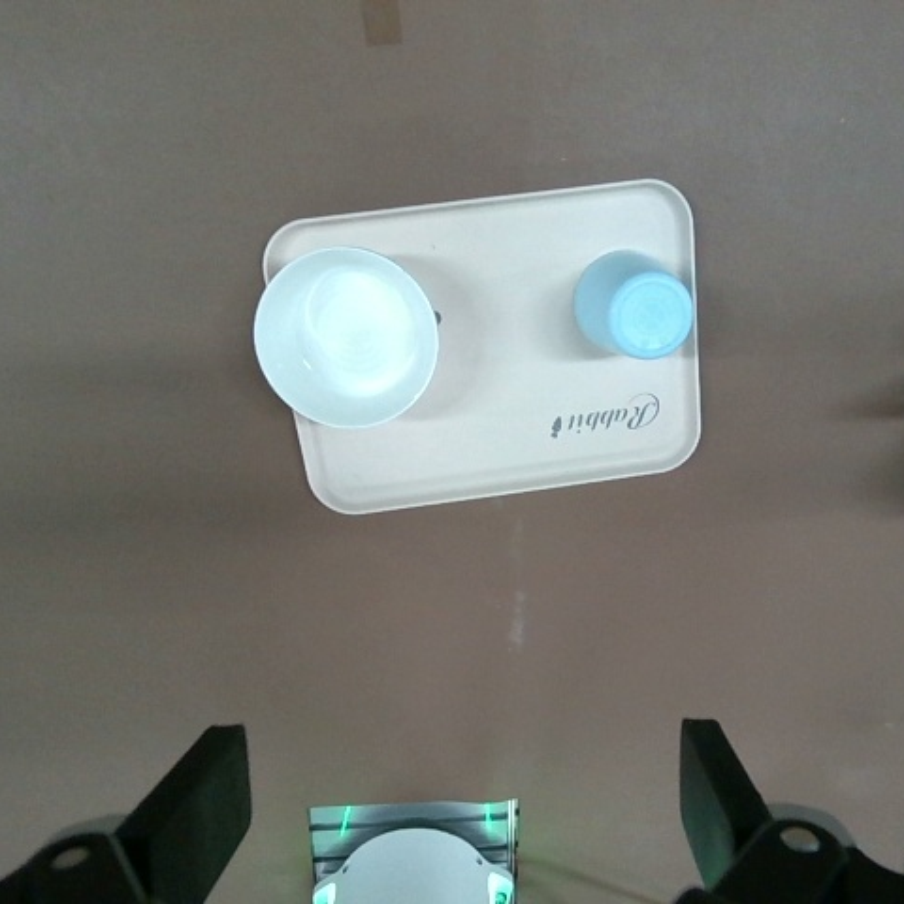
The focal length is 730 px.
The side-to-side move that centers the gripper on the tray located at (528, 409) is 2 centimetres right.
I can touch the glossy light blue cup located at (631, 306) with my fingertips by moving 8 centimetres right, 13 centimetres up and 31 centimetres forward.
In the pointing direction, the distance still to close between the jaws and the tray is 41 centimetres.
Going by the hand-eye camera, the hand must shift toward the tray up.
